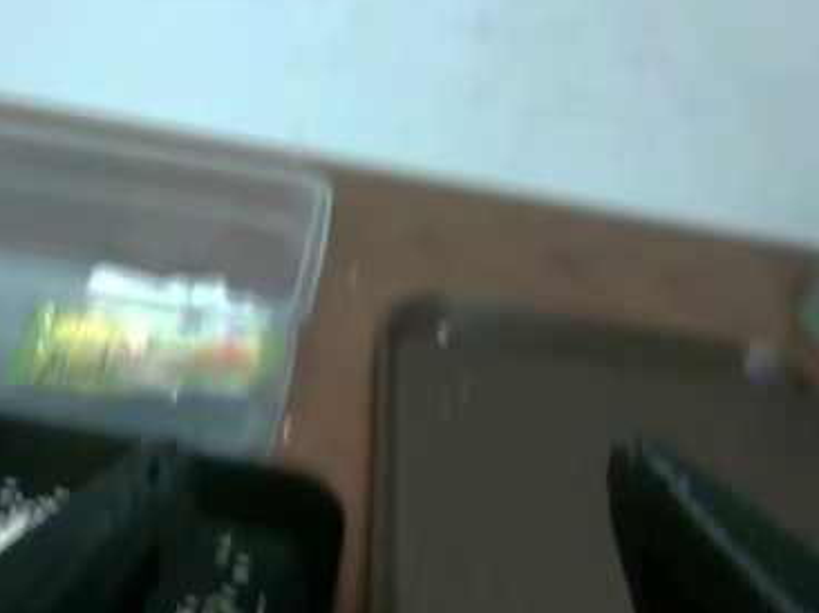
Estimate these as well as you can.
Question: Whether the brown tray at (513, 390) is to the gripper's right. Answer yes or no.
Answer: Yes.

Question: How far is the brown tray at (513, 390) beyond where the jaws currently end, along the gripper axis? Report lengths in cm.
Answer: Roughly 27.8 cm.

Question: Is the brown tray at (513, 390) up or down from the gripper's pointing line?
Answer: Down.

